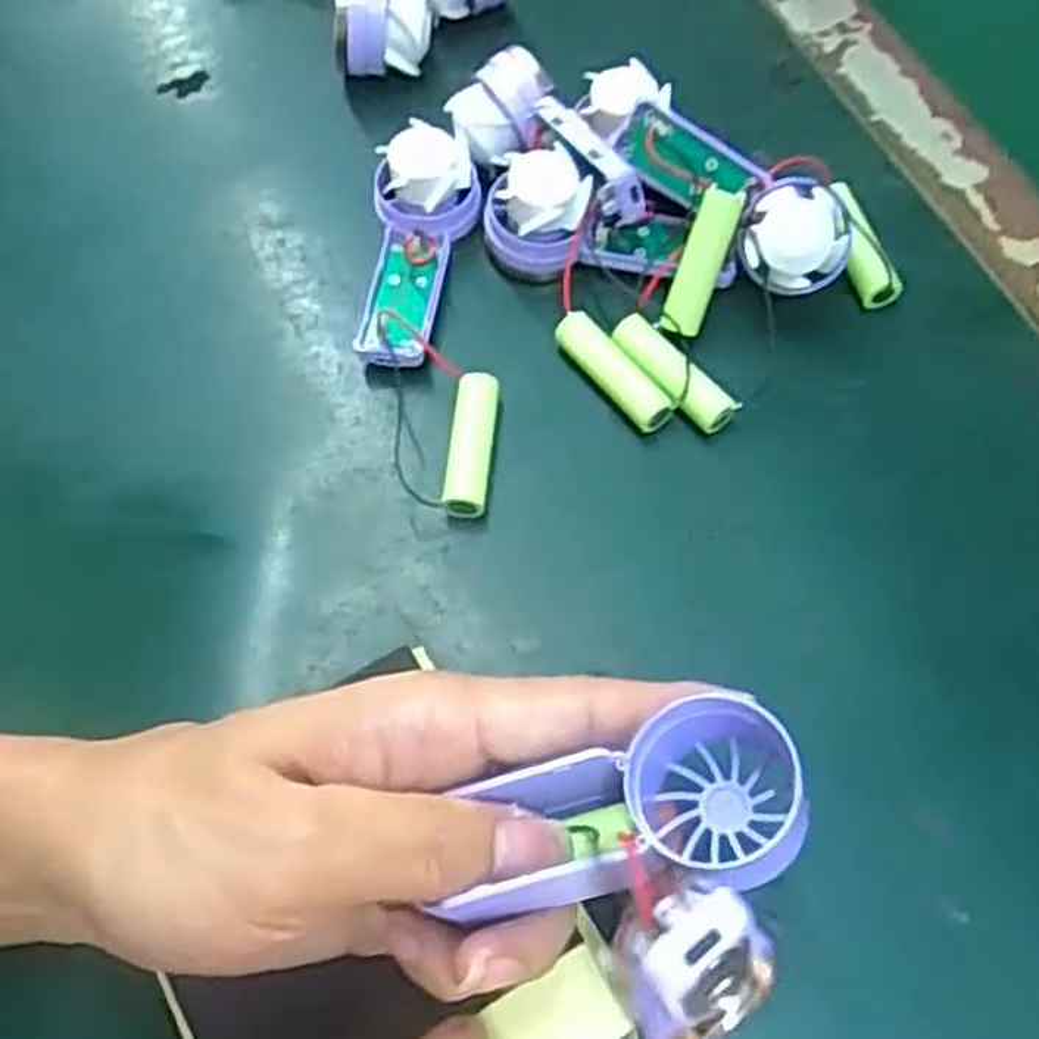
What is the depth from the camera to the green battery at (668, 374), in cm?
36.7
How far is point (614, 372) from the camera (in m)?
0.362
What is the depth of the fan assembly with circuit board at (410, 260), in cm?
38.3
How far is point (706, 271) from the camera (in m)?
0.361
